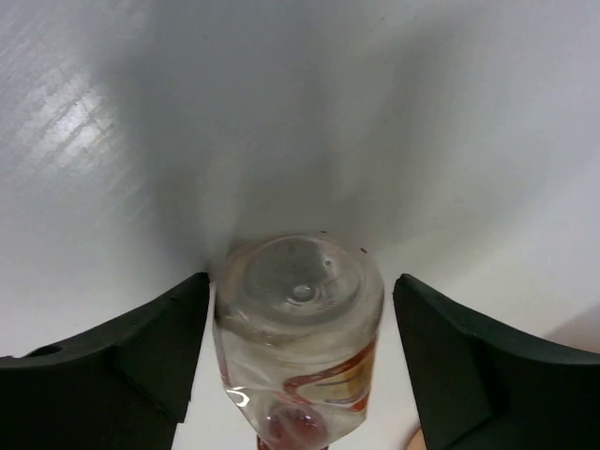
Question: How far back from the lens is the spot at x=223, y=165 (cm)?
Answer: approximately 12.7 cm

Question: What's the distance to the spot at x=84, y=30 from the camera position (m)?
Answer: approximately 0.097 m

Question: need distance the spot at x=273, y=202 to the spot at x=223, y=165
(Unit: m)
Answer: approximately 0.024 m

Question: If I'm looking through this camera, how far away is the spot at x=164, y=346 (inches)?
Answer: approximately 4.0 in

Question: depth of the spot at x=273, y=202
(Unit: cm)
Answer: approximately 14.0 cm

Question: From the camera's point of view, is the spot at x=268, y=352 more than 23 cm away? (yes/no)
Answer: no

